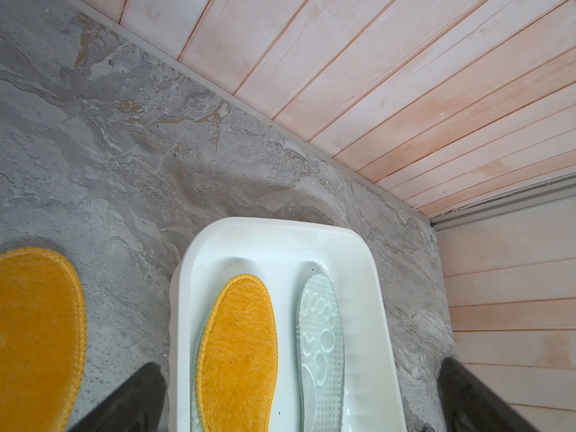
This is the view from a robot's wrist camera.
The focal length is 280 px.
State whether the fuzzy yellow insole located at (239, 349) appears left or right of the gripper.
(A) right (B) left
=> B
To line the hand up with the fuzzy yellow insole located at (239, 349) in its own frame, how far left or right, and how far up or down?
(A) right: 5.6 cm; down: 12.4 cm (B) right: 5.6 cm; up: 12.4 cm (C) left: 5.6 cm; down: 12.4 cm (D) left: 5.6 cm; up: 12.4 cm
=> C
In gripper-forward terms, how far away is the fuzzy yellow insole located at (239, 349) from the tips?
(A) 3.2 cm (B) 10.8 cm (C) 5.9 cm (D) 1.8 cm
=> B
